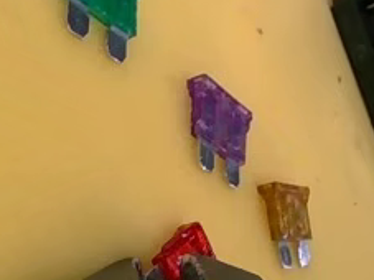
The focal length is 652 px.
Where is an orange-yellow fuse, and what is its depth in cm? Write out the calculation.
Location: (282, 211)
Endpoints: (283, 184), (290, 268)
Span in the image = sqrt((290 - 283)^2 + (268 - 184)^2) = 84 px
Actual span ≈ 2.0 cm
Distance from the camera = focal length * actual span / span in the image = 652 * 2.0 / 84 = 15.5 cm
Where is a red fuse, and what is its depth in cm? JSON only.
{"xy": [185, 246], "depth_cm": 11.3}
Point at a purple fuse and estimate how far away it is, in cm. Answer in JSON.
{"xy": [218, 119], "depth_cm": 13.9}
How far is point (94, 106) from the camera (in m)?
0.112
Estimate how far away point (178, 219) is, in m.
0.122
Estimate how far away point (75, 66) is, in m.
0.111
